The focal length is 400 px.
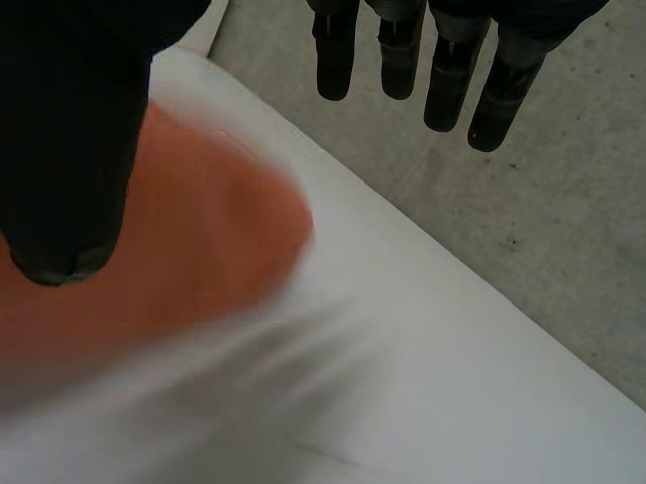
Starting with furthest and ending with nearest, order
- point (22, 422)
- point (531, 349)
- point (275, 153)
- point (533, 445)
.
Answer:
point (275, 153)
point (531, 349)
point (533, 445)
point (22, 422)

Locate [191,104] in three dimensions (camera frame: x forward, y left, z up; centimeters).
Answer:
(57.5, 18.6, 19.5)

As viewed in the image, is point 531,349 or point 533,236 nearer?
point 531,349

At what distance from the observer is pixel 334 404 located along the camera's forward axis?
0.25 metres

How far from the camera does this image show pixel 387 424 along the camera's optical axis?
0.863 ft

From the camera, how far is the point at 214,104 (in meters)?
0.64

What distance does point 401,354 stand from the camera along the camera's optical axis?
1.111ft

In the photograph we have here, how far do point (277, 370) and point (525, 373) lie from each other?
1.068 feet

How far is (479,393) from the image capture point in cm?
35.5

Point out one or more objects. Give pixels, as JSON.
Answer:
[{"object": "orange cloth", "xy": [202, 231]}]

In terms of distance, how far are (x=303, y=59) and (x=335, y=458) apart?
761 millimetres

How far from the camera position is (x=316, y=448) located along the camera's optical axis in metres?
0.22

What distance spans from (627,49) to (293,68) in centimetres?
56.0

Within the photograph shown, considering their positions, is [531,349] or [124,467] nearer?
[124,467]

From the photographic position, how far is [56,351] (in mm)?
187

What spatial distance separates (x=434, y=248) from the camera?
25.25 inches

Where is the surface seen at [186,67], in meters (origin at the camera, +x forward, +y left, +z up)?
(0.748, 0.252, 0.325)

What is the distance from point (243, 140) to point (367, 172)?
269 mm
